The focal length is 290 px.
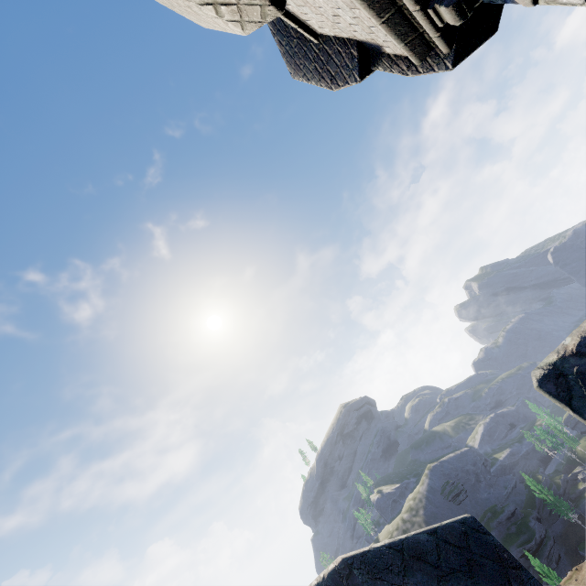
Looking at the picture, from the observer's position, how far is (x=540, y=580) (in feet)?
219

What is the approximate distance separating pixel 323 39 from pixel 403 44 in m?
1.59

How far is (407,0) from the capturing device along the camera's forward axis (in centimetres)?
276

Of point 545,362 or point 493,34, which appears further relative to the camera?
point 493,34

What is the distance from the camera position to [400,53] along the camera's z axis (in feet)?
12.9

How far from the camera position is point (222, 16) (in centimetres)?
340

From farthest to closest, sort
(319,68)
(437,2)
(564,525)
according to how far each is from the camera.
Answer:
1. (564,525)
2. (319,68)
3. (437,2)

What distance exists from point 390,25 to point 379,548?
4.80 metres

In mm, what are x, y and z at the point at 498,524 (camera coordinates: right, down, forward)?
(53450, 60117, 76188)

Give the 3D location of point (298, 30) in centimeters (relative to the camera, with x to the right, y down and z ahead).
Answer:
(8, -424, 473)

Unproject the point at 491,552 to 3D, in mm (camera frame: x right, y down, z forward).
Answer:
(1472, 1928, 2176)

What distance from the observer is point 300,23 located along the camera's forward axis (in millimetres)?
4227

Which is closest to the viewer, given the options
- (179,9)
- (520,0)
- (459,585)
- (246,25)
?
(459,585)

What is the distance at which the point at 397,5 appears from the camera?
117 inches

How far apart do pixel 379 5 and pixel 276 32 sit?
9.85ft

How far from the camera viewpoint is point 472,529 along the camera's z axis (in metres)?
2.28

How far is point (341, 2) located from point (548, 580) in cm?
9802

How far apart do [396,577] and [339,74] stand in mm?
6024

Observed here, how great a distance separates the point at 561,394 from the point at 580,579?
59.5 metres

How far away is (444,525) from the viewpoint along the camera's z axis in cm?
225

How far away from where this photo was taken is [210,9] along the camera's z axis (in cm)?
331

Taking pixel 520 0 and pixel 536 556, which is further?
pixel 536 556
